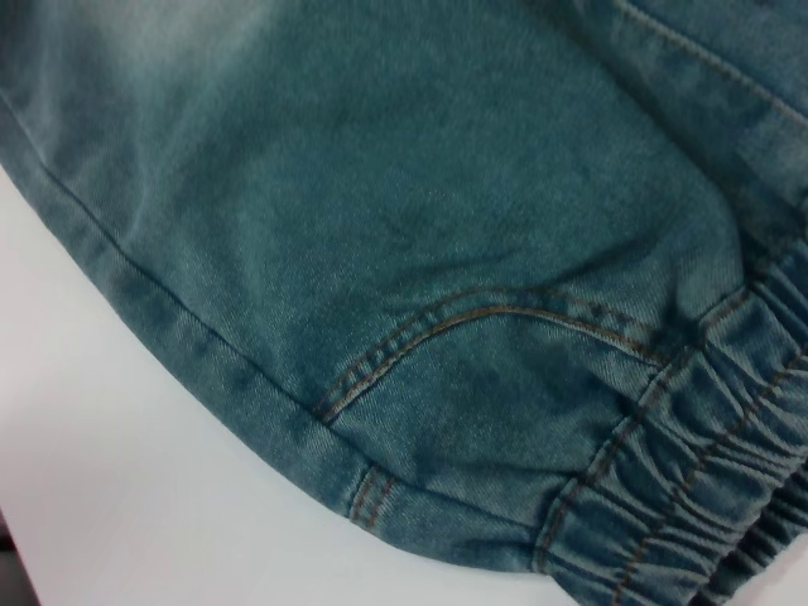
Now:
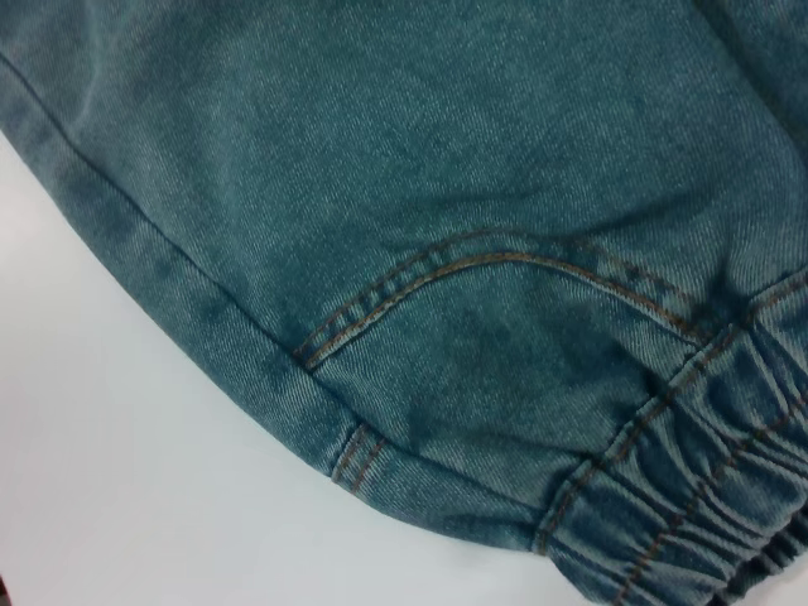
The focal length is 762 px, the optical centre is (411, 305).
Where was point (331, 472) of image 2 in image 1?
[348, 512]
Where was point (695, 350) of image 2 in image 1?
[656, 371]
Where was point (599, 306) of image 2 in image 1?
[572, 343]
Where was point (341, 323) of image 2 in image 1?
[352, 380]
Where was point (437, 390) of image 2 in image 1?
[438, 429]
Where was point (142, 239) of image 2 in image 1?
[182, 326]
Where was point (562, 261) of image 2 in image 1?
[538, 309]
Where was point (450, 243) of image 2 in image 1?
[442, 303]
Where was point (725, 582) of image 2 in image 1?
[706, 577]
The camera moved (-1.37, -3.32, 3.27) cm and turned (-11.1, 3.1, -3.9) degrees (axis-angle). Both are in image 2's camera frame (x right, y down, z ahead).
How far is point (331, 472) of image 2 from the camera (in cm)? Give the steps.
Match in image 1: (348, 512)
Lens distortion: small
With the camera's turn undone = (348, 512) rotated by (11.1, -3.1, 3.9) degrees = (300, 354)
Parallax in y = 354 − 472 = -118 px
Pixels from centre = 354 − 305 = 49 px
Depth = (focal length × move down − pixels from centre × move ahead) ÷ parallax = (762 × (-3.32) − 49 × 3.27) ÷ (-118) = (-2529.84 − 160.23) ÷ (-118) = -2690.07 ÷ (-118) = 22.8 cm
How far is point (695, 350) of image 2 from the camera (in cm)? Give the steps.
Match in image 1: (656, 371)
Lens distortion: small
With the camera's turn undone = (656, 371) rotated by (11.1, -3.1, 3.9) degrees = (611, 238)
Parallax in y = 238 − 350 = -112 px
Pixels from centre = 238 − 305 = -67 px
Depth = (focal length × move down − pixels from centre × move ahead) ÷ parallax = (762 × (-3.32) − (-67) × 3.27) ÷ (-112) = (-2529.84 − (-219.09)) ÷ (-112) = -2310.75 ÷ (-112) = 20.6 cm
